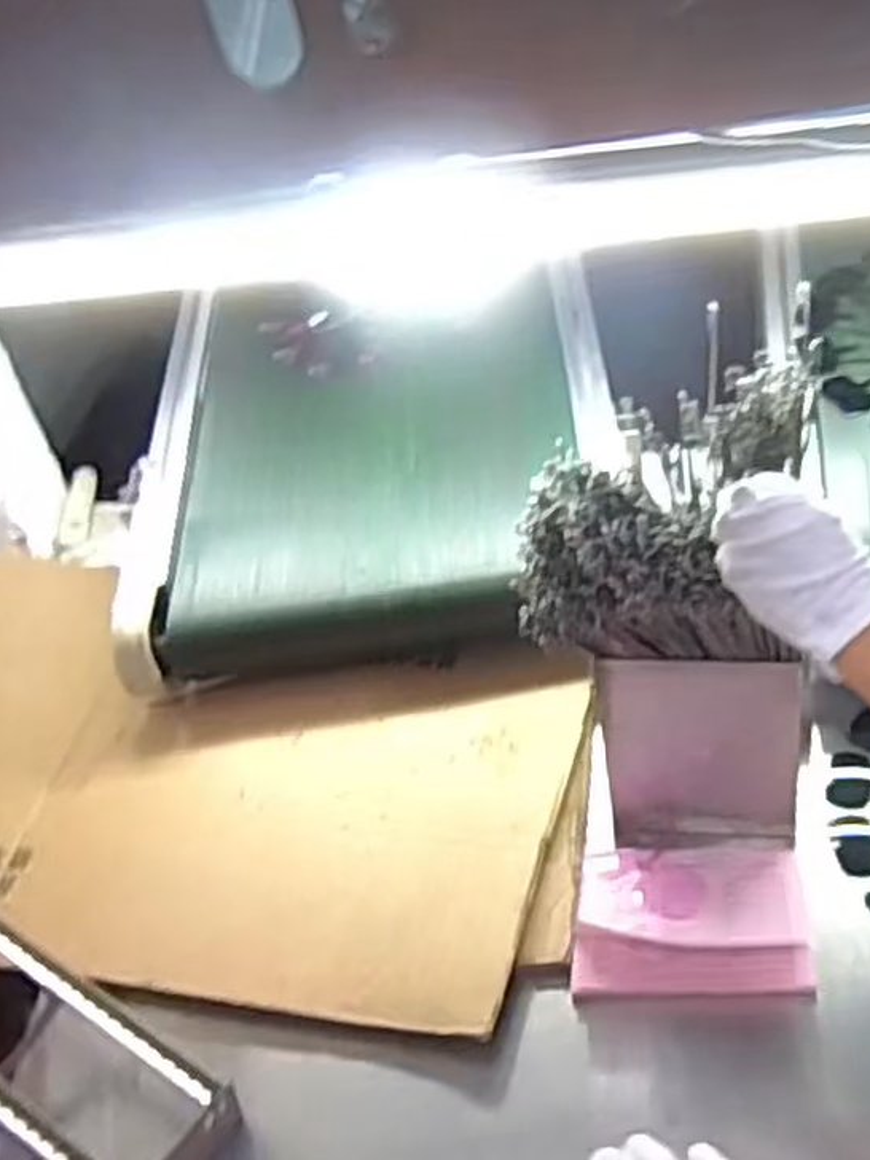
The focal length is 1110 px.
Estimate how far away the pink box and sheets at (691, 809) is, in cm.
83.7
